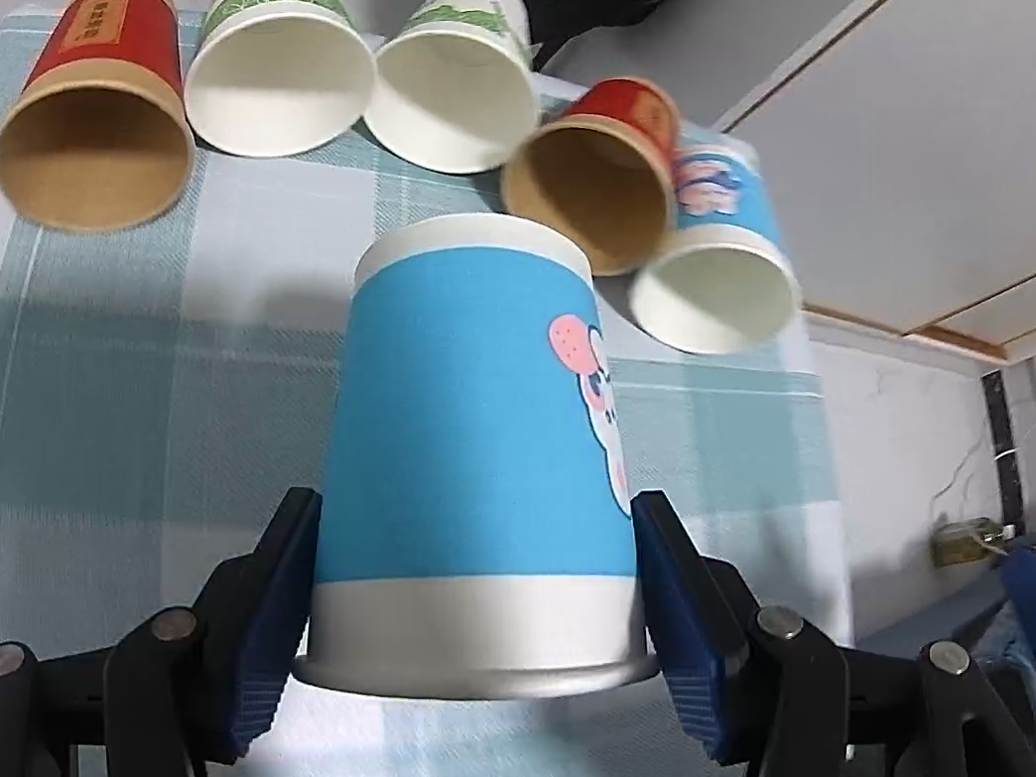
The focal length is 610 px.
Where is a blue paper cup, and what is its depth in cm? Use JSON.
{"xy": [477, 540], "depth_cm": 8.3}
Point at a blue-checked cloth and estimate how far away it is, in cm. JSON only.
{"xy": [91, 420], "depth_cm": 17.3}
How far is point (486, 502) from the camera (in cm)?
8.5
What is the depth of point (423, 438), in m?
0.091
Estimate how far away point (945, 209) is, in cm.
53.9
